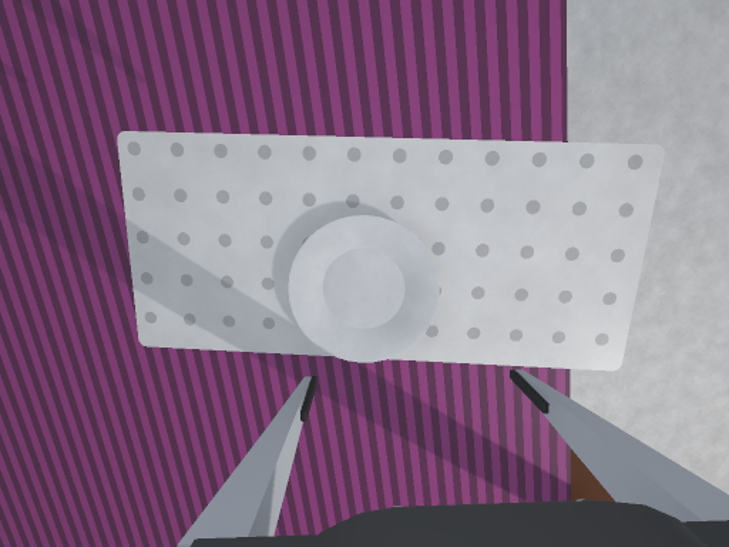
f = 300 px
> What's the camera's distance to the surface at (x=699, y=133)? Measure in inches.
37.8
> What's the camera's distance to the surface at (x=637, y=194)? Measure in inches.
12.9
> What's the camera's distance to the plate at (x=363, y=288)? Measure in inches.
14.1
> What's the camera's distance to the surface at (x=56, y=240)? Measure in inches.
14.5
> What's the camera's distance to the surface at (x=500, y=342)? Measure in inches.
14.4
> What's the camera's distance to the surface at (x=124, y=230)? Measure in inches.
14.2
